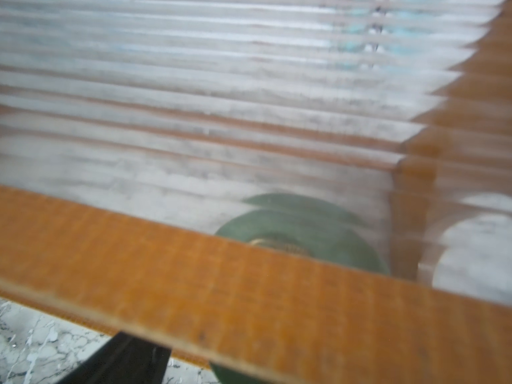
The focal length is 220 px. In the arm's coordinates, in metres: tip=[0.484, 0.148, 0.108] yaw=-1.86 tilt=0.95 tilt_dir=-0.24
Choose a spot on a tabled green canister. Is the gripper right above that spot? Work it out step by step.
Tabled green canister: pixel (300, 225)
Where the gripper would land: (286, 312)
Offset right in the picture ≈ 0.012 m
Offset up in the picture ≈ 0.063 m
Picture right, in the arm's axes = (cos(yaw), sin(yaw)) = (cos(-1.86), sin(-1.86)) = (-0.285, -0.958)
Picture up, in the arm's axes = (-sin(yaw), cos(yaw)) = (0.958, -0.285)
Move = offset right × picture right + offset up × picture up = 0.012 × (-0.285, -0.958) + 0.063 × (0.958, -0.285) = (0.057, -0.029) m
New position = tip + move = (0.484, 0.148) + (0.057, -0.029) = (0.541, 0.119) m
Length of the move = √(0.057² + (-0.029)²) = 0.064 m
Lined up (within 0.02 m)? 0.064 ≥ 0.02, so no
